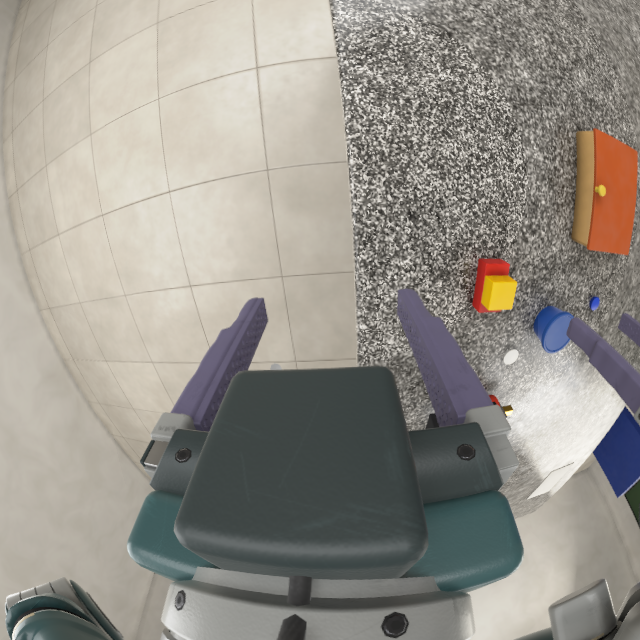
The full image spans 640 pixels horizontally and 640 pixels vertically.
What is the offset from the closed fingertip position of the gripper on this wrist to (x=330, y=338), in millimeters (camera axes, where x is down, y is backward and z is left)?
(106, -1280, -48)

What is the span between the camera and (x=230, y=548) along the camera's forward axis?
0.075 feet

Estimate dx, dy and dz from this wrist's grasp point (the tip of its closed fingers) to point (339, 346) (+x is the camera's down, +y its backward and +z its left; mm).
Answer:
(150, -1301, -97)

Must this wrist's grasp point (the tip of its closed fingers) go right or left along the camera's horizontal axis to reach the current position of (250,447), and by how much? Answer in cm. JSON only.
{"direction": "left", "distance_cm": 1.7}

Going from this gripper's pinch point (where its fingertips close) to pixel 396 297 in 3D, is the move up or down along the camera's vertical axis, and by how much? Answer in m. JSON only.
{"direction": "up", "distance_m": 0.029}

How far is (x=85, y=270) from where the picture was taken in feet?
4.283

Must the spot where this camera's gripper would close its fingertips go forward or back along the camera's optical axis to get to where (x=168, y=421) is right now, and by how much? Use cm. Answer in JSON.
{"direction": "back", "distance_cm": 9.2}

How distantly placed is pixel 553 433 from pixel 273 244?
1.370 metres

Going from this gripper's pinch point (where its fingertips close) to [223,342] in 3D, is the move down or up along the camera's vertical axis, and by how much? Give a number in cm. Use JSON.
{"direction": "down", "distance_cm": 1.9}

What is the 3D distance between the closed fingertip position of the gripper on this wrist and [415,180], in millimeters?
307

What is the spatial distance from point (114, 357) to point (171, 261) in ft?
3.294

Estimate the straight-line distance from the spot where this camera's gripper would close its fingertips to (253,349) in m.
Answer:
0.055

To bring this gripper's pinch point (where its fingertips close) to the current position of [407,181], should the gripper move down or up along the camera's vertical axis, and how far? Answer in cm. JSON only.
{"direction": "up", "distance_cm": 19.6}

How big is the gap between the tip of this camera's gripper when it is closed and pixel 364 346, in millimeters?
350

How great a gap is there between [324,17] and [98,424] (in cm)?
355.7

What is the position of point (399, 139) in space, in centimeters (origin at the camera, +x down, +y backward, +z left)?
(-26.2, -33.2, -11.5)

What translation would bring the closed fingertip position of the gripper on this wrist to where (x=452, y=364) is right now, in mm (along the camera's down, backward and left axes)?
(26, 74, -42)

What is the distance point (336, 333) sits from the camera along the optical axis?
143.1 cm

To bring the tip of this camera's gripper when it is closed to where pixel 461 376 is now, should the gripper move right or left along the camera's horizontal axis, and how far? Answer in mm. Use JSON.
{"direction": "right", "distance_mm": 43}

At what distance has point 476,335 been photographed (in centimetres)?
48.2
